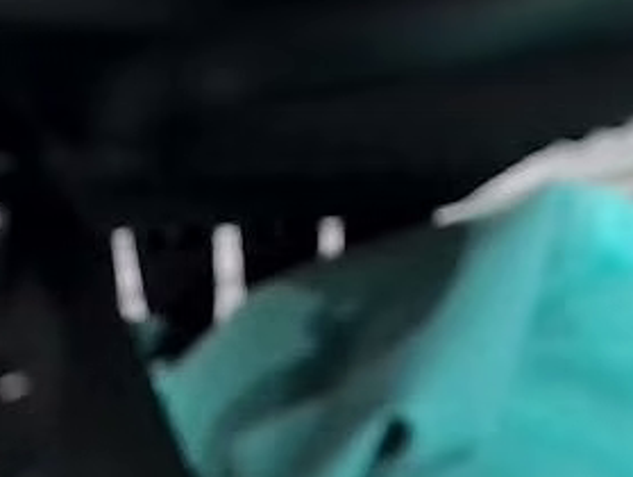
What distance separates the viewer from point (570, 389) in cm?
10.2

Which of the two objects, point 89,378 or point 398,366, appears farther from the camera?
point 398,366

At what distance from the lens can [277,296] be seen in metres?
0.10

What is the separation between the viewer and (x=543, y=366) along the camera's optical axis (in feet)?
0.34

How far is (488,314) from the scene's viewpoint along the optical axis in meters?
0.09

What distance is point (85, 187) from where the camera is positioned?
0.06 metres

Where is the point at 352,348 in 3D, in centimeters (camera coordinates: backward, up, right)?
(-9.3, -1.5, 0.5)

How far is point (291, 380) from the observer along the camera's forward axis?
0.09m

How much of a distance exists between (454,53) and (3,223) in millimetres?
38

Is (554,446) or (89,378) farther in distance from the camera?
(554,446)

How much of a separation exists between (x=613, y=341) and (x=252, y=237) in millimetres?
56

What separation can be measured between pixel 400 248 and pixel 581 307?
31 mm

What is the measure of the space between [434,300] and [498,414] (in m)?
0.02

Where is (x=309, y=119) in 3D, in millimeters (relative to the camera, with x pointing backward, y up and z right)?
(-59, 10, -1)

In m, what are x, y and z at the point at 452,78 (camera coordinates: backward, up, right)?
(-0.059, 0.013, 0.011)

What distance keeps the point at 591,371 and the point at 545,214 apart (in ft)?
0.08

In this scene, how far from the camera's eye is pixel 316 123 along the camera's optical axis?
0.197 ft

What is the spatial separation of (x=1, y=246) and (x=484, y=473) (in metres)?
0.07

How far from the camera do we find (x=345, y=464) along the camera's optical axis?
82mm

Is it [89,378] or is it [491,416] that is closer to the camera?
[89,378]

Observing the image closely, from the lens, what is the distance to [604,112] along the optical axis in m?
0.07
